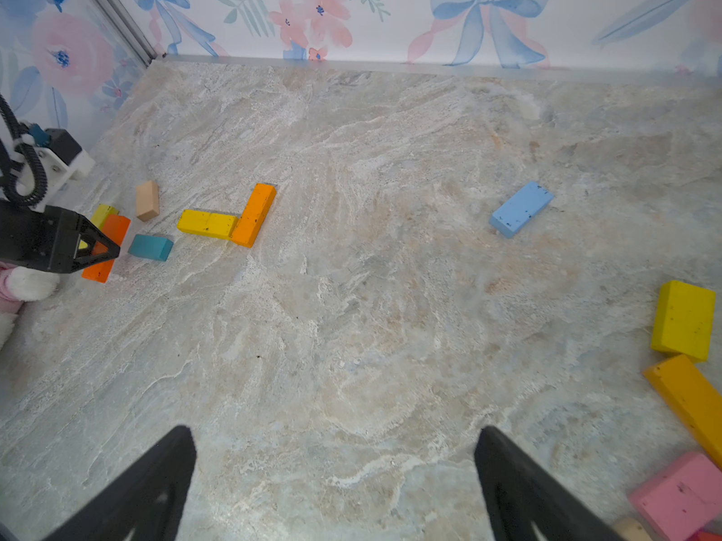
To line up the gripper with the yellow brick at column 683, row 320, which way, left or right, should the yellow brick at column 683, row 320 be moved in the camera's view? Left.
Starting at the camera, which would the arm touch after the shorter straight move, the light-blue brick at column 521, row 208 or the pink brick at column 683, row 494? The pink brick.
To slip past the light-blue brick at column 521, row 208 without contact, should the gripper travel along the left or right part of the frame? Left.
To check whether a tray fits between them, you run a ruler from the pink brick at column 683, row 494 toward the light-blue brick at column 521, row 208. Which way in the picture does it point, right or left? Left.
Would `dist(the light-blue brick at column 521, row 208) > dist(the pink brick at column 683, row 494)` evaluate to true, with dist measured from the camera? Yes.
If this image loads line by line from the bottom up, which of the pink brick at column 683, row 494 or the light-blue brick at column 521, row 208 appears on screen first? The pink brick.
